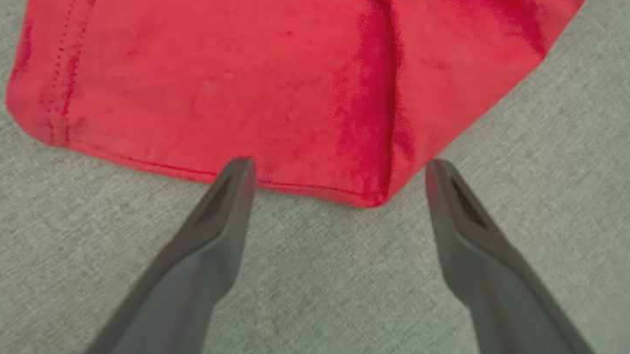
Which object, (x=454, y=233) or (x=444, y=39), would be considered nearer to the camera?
(x=454, y=233)

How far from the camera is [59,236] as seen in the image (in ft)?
0.464

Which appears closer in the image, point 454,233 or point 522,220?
point 454,233

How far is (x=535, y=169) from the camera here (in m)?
0.182

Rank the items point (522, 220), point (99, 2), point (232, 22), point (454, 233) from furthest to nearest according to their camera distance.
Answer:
point (522, 220), point (232, 22), point (99, 2), point (454, 233)

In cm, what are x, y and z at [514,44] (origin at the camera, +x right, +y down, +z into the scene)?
(8.3, -5.5, 17.1)

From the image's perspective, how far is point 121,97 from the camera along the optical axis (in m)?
0.134

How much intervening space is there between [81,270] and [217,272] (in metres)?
0.084

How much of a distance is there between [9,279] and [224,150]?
0.259 ft

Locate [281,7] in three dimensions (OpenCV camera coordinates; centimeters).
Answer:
(-1.3, -6.5, 15.8)

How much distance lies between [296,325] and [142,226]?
64 mm

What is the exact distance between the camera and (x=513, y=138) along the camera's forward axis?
7.11 inches

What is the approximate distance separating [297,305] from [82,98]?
100 mm

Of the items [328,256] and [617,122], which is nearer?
[328,256]

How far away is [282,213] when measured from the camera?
157 millimetres

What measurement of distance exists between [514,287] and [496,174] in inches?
4.65

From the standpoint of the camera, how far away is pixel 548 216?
7.20 inches

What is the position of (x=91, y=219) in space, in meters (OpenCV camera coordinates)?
(-0.075, 0.014, 0.144)

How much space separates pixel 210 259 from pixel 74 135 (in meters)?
0.086

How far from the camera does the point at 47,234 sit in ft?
0.462

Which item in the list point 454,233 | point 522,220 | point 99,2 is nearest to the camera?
point 454,233

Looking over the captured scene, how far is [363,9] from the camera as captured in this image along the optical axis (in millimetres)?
166

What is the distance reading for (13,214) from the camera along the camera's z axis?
0.458 feet
